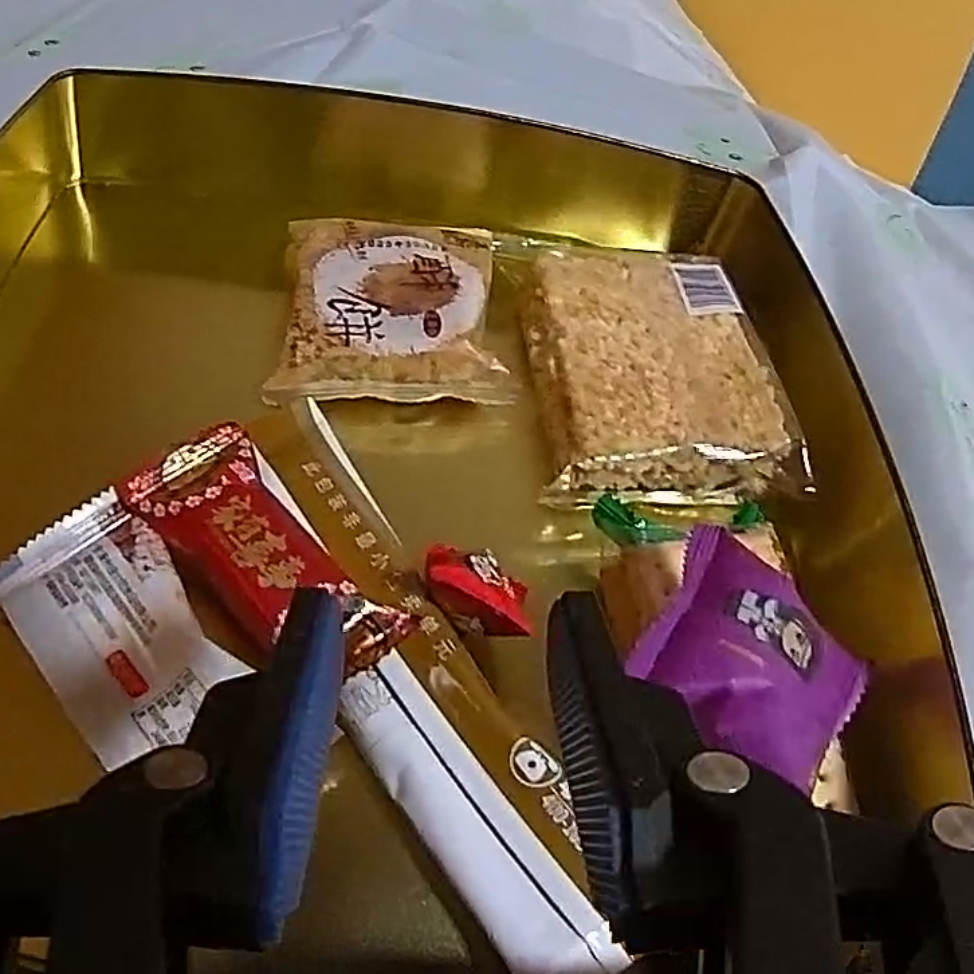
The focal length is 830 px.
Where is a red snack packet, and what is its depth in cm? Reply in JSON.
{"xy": [464, 581], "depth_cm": 18.9}
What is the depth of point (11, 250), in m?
0.266
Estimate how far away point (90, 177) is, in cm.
30.5
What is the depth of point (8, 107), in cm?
33.9
